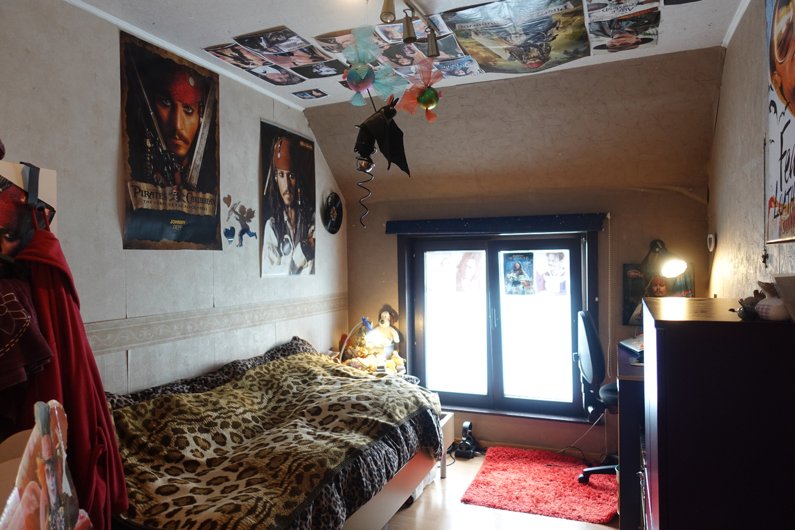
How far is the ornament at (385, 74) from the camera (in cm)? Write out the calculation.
Endpoints: (365, 24), (365, 105)
Physical size ≈ 29.6 cm
Apparent size = 105 − 24 = 81 px
Focal length ≈ 530 px
Distance from the camera = focal length × physical size / apparent size = 530 × 29.6 / 81 = 193.7 cm
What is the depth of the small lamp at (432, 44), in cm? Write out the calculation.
Endpoints: (432, 29), (433, 57)
Physical size ≈ 12.1 cm
Apparent size = √((433 − 432)² + (57 − 29)²) = 28 px
Distance from the camera = focal length × physical size / apparent size = 530 × 12.1 / 28 = 229.0 cm
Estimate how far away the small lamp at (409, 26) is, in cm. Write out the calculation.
Endpoints: (407, 9), (410, 43)
Physical size ≈ 13.3 cm
Apparent size = √((410 − 407)² + (43 − 9)²) = 34 px
Distance from the camera = focal length × physical size / apparent size = 530 × 13.3 / 34 = 207.3 cm
